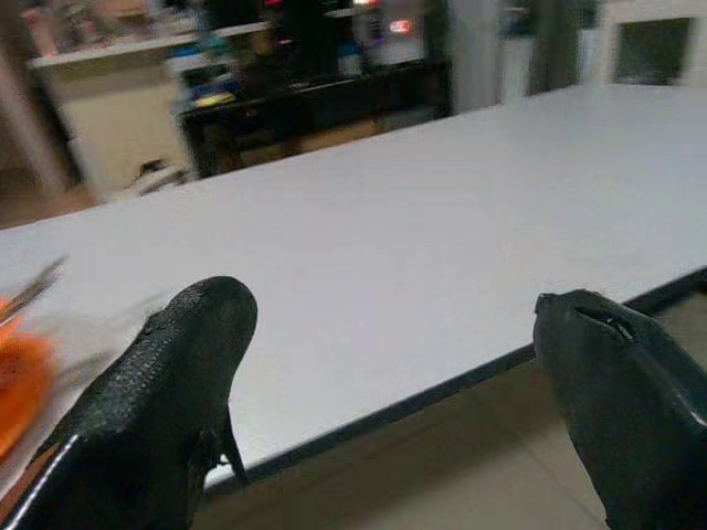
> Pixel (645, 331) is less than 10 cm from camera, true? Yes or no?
yes
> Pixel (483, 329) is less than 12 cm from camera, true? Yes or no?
no
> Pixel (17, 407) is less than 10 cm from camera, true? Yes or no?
no
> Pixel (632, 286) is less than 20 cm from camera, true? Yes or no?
no
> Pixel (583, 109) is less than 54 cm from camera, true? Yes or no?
no
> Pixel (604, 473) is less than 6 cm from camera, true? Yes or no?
no
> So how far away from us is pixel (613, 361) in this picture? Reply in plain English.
Roughly 7.5 cm.
